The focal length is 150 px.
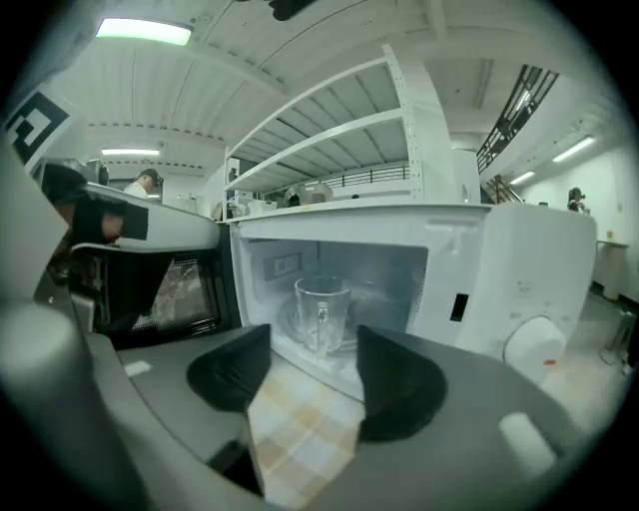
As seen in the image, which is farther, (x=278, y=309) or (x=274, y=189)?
(x=274, y=189)

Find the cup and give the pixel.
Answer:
[322,311]

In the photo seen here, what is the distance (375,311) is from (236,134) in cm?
355.6

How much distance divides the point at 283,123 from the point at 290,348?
1547 millimetres

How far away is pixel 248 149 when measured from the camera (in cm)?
142.2

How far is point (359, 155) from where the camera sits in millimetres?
965

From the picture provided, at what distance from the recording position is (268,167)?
1092 millimetres

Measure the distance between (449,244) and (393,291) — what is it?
30.5 cm

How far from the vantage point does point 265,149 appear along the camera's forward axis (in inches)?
58.54

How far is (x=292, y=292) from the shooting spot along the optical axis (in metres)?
0.388

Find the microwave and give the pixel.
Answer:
(514,268)

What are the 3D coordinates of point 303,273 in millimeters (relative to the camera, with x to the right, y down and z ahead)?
(-44, 64, 445)

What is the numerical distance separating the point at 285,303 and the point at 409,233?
0.324 m

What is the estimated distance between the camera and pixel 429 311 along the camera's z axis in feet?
0.324

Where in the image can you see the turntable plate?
(280, 335)

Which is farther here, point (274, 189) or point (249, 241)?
point (274, 189)

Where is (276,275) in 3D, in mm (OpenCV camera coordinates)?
(-105, 59, 368)

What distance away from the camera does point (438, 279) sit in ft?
0.304

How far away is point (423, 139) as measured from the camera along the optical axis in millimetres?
737

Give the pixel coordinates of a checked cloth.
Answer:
(299, 428)

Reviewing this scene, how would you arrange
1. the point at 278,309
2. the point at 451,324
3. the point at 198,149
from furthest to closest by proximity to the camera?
the point at 198,149 > the point at 278,309 > the point at 451,324
